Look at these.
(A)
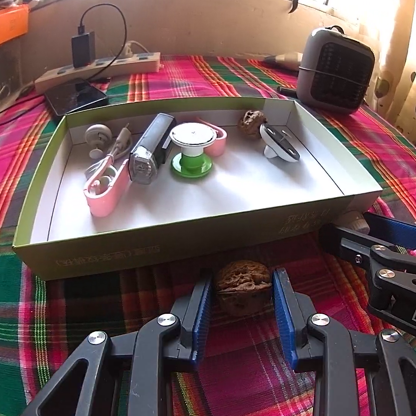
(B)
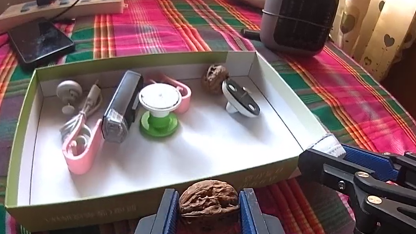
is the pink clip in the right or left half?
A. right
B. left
B. left
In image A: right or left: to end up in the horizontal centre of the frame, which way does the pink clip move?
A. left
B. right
B. right
